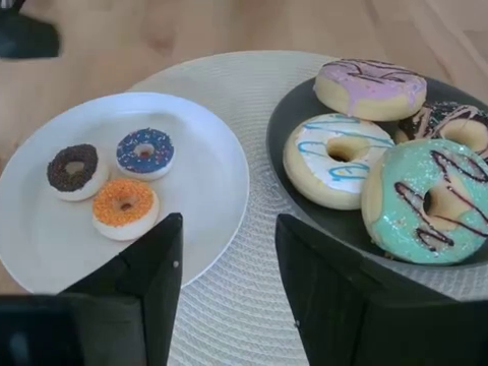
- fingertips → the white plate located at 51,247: 16.8 cm
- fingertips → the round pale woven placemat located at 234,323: 11.5 cm
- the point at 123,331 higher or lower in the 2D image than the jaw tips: lower
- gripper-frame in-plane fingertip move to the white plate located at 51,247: 11.3 cm to the left; 6.9 cm down
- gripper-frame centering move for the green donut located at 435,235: 13.1 cm to the right; 4.2 cm down
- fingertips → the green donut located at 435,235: 15.7 cm
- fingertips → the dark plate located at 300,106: 20.9 cm
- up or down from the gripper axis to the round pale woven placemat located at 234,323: down
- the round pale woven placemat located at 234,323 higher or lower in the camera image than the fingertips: lower
